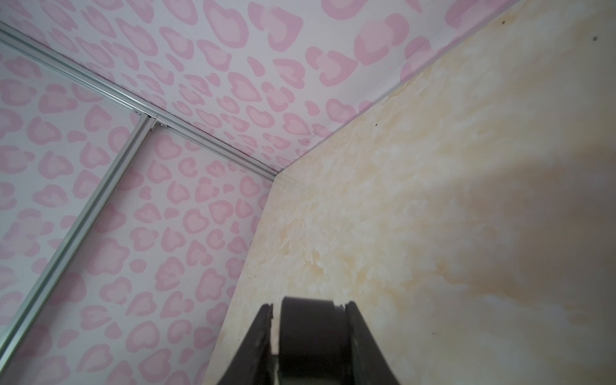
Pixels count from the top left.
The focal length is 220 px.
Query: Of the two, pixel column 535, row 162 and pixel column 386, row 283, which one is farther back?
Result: pixel column 386, row 283
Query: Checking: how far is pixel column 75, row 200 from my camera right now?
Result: approx. 21.3in
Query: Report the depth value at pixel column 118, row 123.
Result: approx. 23.6in
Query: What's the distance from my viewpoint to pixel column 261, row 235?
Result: approx. 22.9in
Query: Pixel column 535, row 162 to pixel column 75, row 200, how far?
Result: approx. 32.6in
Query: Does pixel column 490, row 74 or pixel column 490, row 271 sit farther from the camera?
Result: pixel column 490, row 74
